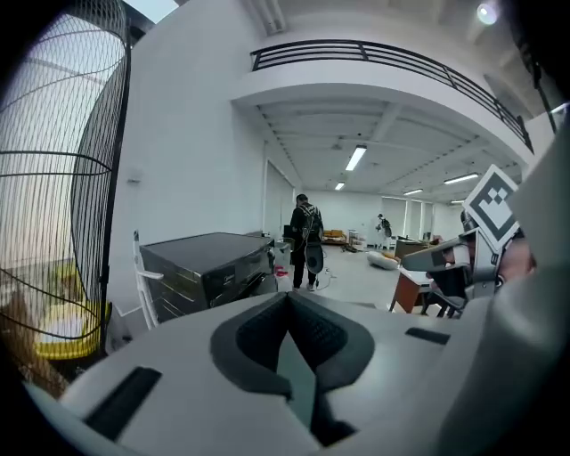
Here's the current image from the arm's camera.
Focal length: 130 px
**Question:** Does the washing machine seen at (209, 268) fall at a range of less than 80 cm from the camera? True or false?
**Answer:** True.

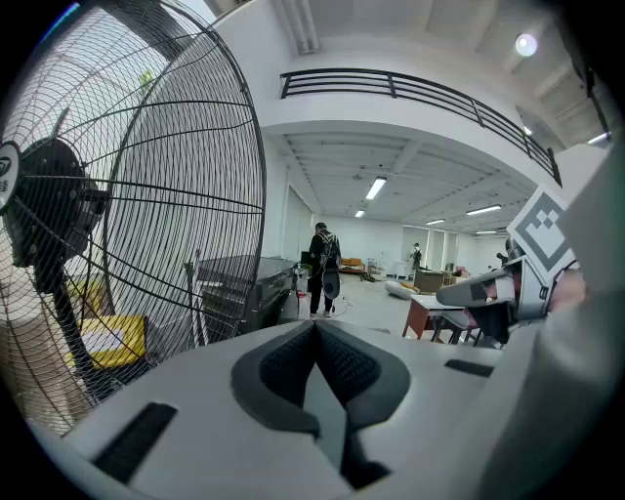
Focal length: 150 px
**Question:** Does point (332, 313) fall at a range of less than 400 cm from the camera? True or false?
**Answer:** True.

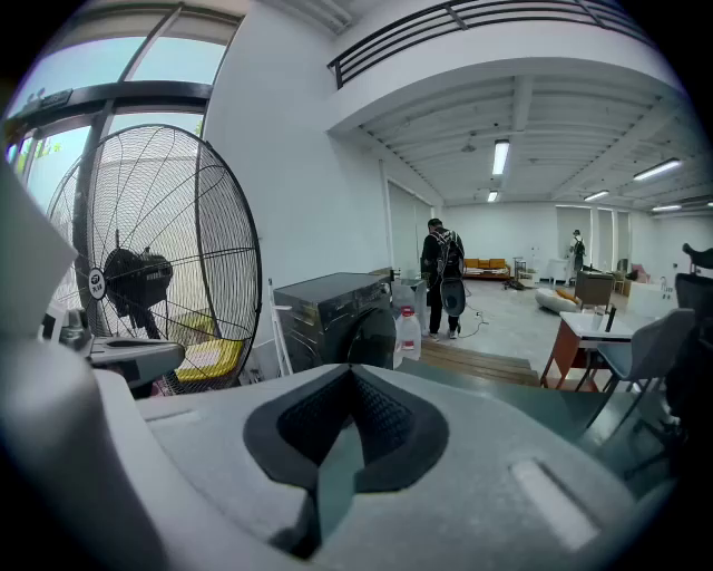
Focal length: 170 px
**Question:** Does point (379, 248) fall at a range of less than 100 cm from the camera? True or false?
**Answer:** False.

